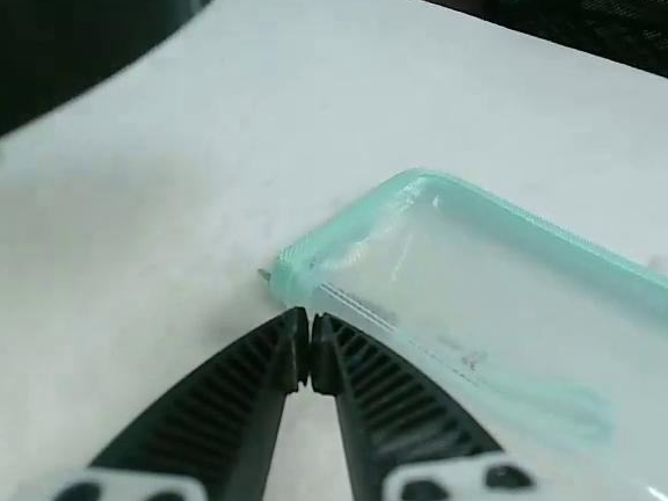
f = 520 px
Q1. What's the camera depth reading for pixel (71, 167) in centimetres? Leave out the unit.
A1. 29.7

Q2. Report the depth value at pixel (150, 237). (in centimetres) Leave out the unit.
A2. 26.6

Q3. Along the viewing direction, how far away is pixel (342, 338) in centimetres? Leave out the unit.
A3. 12.4

Q4. Depth to pixel (485, 240), please. (in centimetres) Leave out the unit.
A4. 27.0

Q5. From this vantage point, how far off is pixel (601, 386) in centimetres? Leave out the unit.
A5. 22.0

Q6. Find the depth of pixel (73, 311). (in centimetres) Leave out the unit.
A6. 23.7

Q7. depth from camera for pixel (527, 142)
(in centimetres) Leave out the unit.
A7. 32.5

